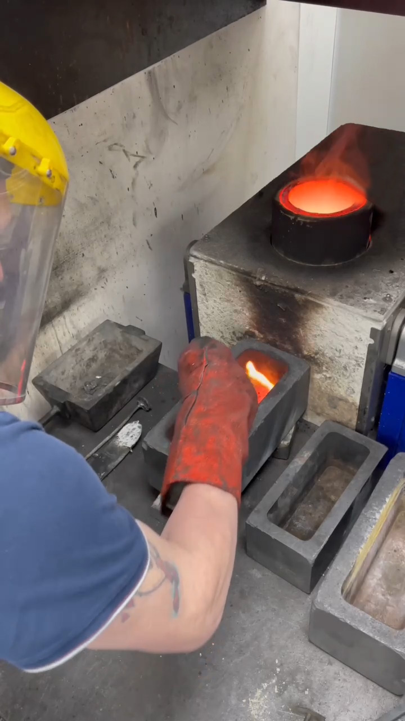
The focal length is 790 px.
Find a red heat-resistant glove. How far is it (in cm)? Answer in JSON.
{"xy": [210, 420], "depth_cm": 121.6}
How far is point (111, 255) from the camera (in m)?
1.72
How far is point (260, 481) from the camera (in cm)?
142.6
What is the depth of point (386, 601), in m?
1.27
